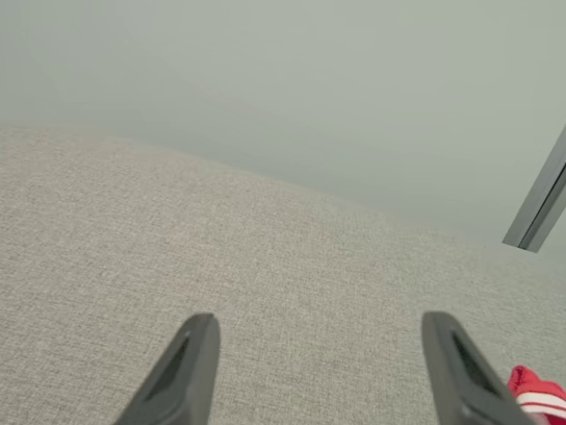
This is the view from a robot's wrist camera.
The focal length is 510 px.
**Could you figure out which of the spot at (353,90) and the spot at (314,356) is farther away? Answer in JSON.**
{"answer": "spot at (353,90)"}

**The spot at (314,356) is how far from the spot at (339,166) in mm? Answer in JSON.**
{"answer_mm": 499}

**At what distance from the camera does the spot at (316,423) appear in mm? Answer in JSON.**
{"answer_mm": 228}

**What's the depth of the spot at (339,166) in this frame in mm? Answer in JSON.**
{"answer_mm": 741}

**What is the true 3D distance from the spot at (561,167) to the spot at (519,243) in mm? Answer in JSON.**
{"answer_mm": 133}

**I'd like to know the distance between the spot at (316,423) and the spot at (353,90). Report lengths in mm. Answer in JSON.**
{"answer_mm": 536}

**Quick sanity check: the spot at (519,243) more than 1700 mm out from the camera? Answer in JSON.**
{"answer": false}

